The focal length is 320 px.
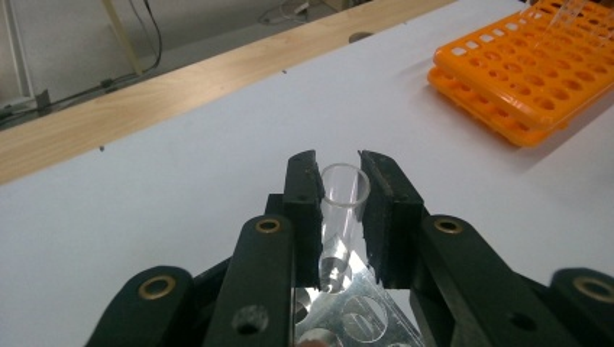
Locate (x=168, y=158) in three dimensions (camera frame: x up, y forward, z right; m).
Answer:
(0.014, 0.279, -0.123)

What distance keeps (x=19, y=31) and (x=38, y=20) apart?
0.385 feet

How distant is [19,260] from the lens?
8.65 inches

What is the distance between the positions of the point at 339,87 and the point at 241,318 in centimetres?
31.9

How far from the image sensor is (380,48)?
0.390 m

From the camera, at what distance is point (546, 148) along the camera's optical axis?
29.6 centimetres

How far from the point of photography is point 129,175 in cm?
26.6

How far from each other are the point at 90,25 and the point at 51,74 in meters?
0.449

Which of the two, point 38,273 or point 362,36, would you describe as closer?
point 38,273

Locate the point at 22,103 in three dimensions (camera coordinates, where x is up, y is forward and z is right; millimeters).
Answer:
(298, 1320, -1203)

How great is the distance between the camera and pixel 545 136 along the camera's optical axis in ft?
0.921

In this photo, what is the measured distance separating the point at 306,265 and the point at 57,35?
2.205 m

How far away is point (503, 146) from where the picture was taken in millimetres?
295

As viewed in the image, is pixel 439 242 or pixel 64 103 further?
pixel 64 103

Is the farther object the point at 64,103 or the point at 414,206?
the point at 64,103

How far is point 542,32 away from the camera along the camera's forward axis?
1.085 feet

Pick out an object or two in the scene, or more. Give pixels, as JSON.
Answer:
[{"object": "clear tube", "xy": [343, 210]}]

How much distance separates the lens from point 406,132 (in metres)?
0.304
